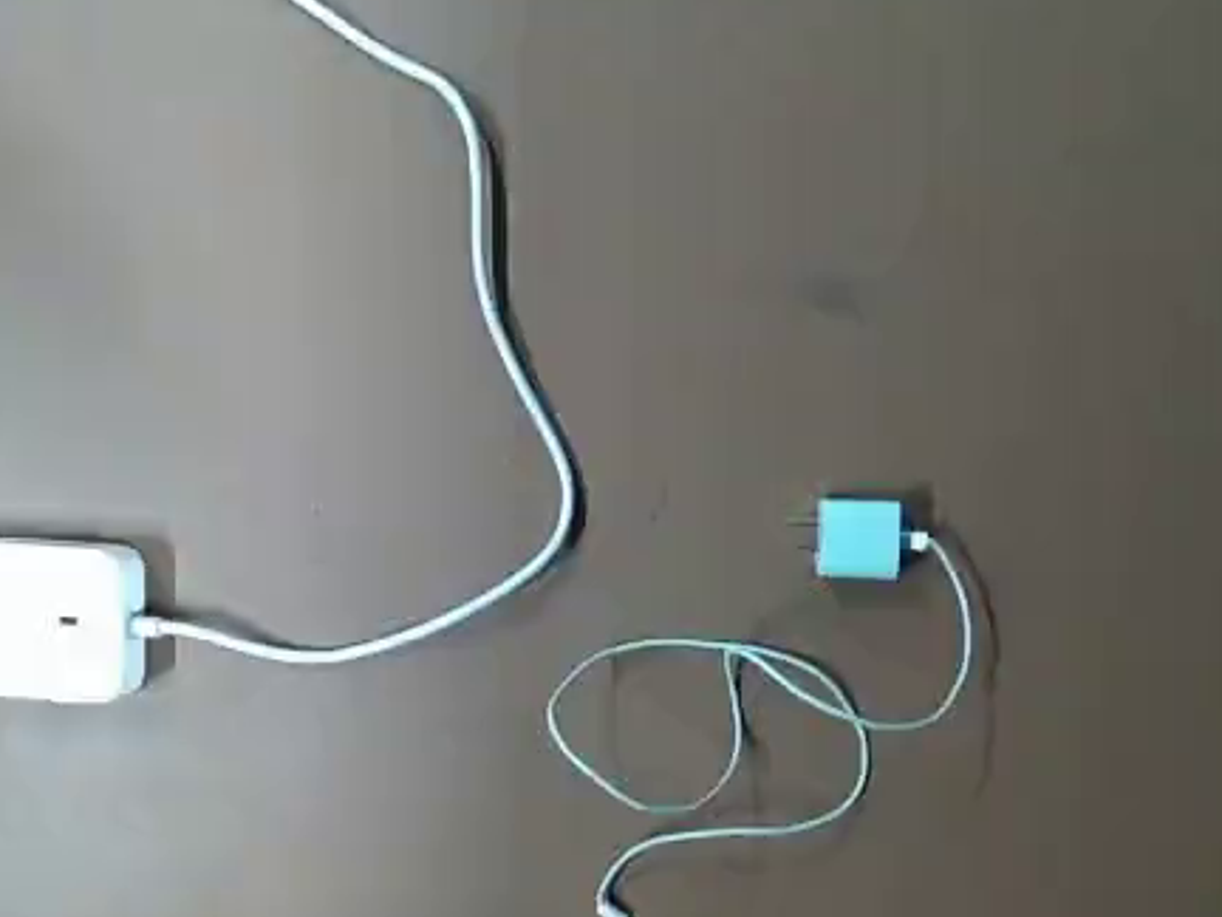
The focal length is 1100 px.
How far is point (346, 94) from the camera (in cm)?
59.6
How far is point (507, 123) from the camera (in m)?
0.595
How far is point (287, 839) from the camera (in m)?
0.646
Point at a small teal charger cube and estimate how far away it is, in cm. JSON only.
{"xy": [861, 530], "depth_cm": 59.0}
